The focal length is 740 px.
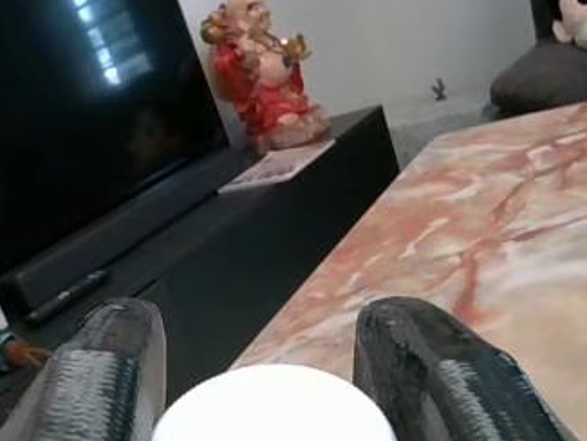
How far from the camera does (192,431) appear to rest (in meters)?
0.08

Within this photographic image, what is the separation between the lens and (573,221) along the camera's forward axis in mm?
532

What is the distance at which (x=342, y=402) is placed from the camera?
0.08m

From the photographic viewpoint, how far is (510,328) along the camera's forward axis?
418mm

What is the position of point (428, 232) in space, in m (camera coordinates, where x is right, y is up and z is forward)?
(0.106, -0.010, 0.602)

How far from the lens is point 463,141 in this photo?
0.83 meters

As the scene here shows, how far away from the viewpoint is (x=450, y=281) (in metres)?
0.50

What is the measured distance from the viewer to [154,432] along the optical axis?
3.10 inches

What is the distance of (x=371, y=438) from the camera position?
7.8cm

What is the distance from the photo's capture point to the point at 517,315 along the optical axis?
0.43m
